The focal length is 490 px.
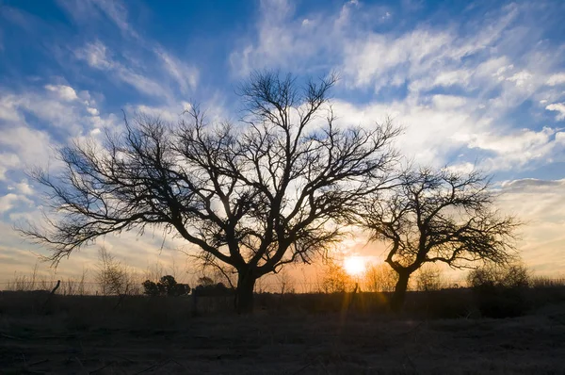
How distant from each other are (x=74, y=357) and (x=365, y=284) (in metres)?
29.0

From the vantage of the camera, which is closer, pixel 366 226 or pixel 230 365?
pixel 230 365

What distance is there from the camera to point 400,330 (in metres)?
16.7

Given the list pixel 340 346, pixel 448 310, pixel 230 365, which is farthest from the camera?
pixel 448 310

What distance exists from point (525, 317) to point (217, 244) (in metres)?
14.2

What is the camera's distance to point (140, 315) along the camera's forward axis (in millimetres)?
20234

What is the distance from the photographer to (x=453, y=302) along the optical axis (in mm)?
28234

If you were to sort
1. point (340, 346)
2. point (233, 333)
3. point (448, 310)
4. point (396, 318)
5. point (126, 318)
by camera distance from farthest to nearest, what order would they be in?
point (448, 310) > point (396, 318) > point (126, 318) > point (233, 333) > point (340, 346)

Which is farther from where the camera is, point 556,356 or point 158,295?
point 158,295

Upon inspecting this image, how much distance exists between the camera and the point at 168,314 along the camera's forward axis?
64.5ft

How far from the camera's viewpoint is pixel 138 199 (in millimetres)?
23094

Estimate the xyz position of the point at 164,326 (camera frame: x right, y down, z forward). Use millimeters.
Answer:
(-4515, 5306, 18688)

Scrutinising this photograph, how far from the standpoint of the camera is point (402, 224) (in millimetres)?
28875

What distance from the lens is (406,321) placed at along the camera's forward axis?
69.4 ft

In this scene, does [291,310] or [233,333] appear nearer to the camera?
[233,333]

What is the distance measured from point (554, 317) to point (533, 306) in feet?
27.0

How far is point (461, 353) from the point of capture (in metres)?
12.3

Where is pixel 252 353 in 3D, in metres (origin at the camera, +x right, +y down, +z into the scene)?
(-0.77, 4.33, 12.73)

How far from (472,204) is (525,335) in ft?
46.2

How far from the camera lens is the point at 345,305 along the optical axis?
29.1 m

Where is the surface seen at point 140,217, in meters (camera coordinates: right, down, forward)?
(-6.96, 1.46, 24.03)

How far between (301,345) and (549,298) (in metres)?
23.8

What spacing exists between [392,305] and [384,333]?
13839mm
